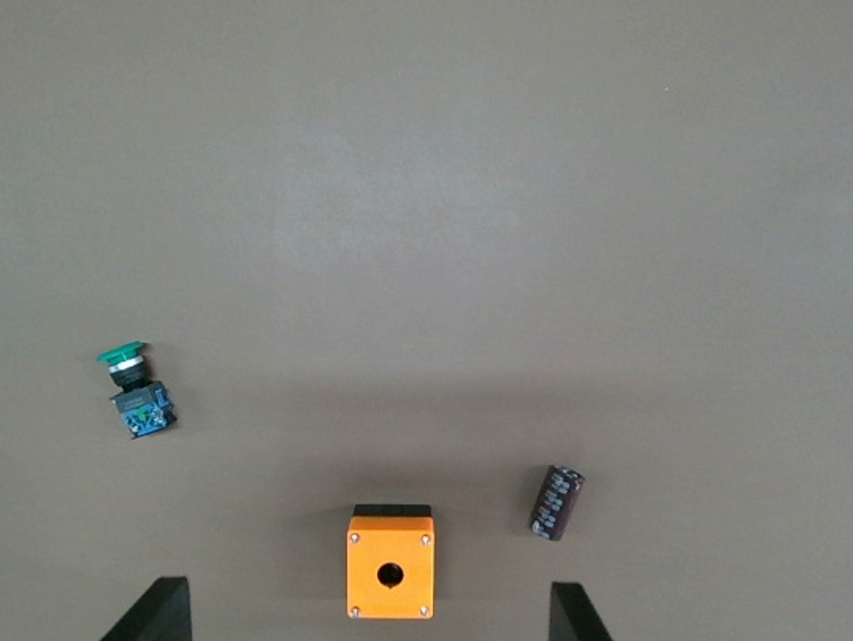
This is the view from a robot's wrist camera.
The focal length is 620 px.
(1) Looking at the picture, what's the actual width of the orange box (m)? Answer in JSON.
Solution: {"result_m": 0.07}
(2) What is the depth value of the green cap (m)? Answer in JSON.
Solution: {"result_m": 0.51}
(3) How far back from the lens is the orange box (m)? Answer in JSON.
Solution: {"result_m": 0.51}
